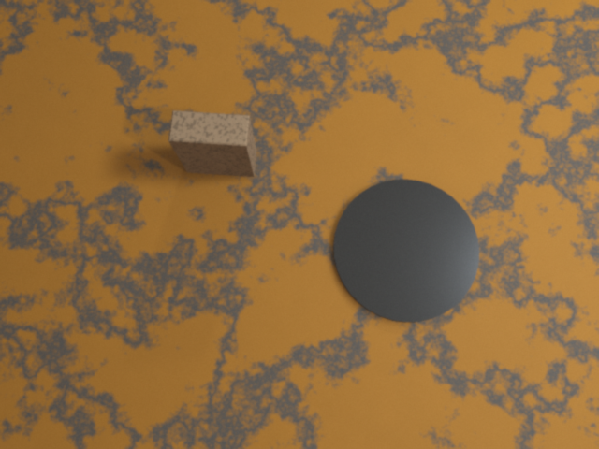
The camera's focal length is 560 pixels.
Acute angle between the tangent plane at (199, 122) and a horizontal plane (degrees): 0
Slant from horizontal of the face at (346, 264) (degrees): 0
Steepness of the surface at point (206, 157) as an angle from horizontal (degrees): 90
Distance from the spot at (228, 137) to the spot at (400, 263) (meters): 0.149
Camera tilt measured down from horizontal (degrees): 76
